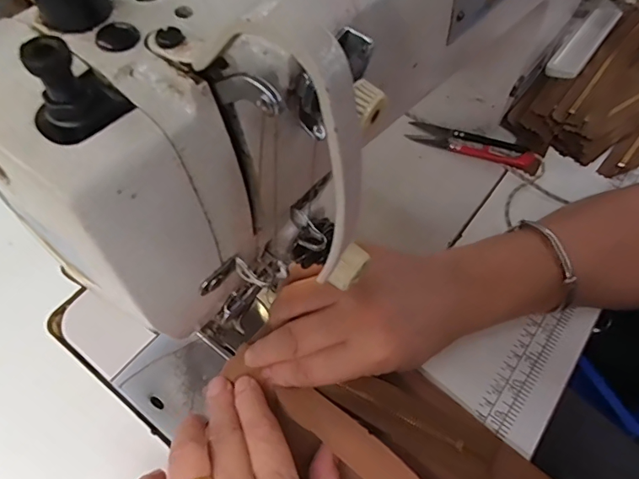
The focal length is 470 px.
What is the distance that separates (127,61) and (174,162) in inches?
1.10

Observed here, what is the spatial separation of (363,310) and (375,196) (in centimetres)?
15.2

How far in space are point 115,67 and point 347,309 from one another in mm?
169

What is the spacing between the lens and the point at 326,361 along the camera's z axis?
10.09 inches

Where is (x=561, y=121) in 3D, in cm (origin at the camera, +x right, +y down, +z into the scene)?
(21.1, -10.3, 41.0)

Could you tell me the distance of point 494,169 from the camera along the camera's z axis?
404 mm

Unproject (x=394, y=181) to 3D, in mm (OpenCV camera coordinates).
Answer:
(62, -48, 391)

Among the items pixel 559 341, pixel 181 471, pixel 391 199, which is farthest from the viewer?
pixel 391 199

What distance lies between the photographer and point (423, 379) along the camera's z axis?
0.30m

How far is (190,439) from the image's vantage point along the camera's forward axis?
237 mm

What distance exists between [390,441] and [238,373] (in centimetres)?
10.2

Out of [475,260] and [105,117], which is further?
[475,260]

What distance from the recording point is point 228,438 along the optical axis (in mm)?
244

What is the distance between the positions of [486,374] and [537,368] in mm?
35

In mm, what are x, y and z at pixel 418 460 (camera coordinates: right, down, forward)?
(58, 130, 276)

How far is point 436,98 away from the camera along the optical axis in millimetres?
400

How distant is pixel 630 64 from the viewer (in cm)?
45.8

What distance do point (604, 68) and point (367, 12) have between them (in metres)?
0.40

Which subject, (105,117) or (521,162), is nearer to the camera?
(105,117)

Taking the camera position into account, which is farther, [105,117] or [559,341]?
[559,341]

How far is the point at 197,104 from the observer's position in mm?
121

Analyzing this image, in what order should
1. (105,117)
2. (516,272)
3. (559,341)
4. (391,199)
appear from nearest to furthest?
1. (105,117)
2. (516,272)
3. (559,341)
4. (391,199)

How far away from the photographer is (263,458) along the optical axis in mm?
235
